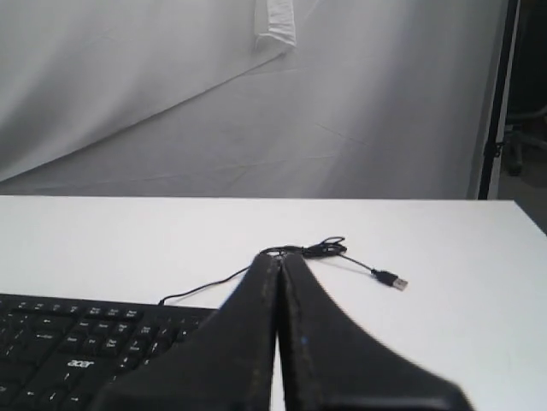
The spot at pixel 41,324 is 2cm above the table.
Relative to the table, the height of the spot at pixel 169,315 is 2cm.
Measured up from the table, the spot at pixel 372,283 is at 0cm.
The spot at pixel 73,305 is 2cm above the table.
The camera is 29cm above the table.
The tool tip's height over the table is 21cm.
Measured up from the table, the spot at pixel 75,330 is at 2cm.
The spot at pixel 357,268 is 0cm above the table.
